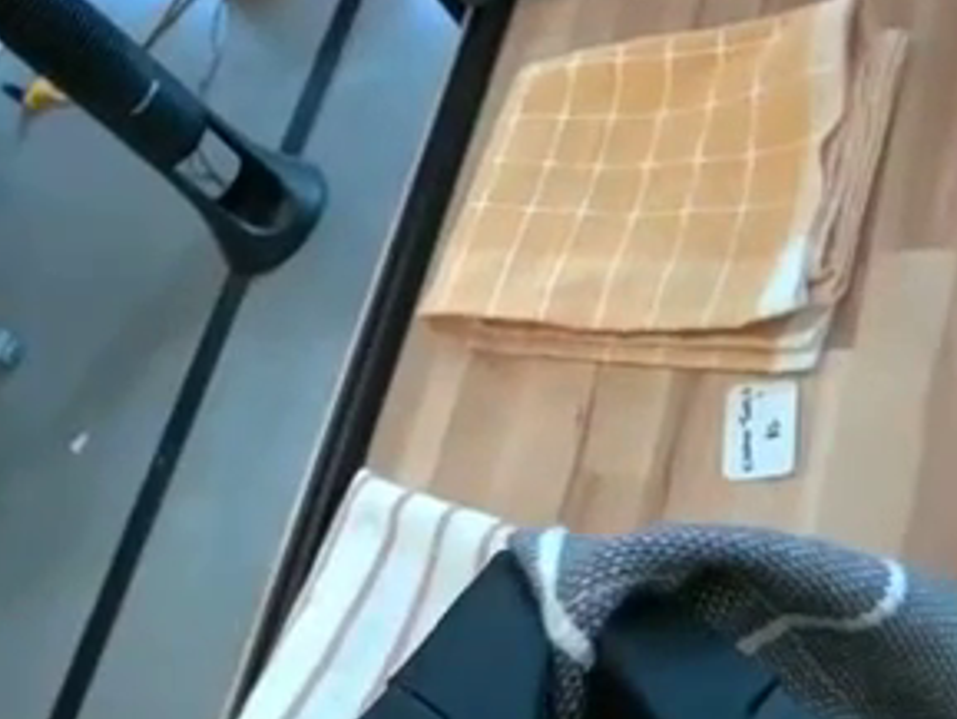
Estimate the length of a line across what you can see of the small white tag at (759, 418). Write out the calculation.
Actual size ≈ 4.8 cm
Endpoints: (759, 382), (759, 478)
Size in the image = 478 - 382 = 96 px
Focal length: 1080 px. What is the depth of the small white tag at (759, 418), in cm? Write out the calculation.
Depth = focal length · actual size / size in the image = 1080 · 4.8 / 96 = 54.0 cm
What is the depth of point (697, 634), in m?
0.084
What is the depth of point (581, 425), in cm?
56.9
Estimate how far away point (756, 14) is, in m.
0.623
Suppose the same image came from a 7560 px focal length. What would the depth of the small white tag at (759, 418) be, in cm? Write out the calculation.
Depth = focal length · actual size / size in the image = 7560 · 4.8 / 96 = 378.0 cm
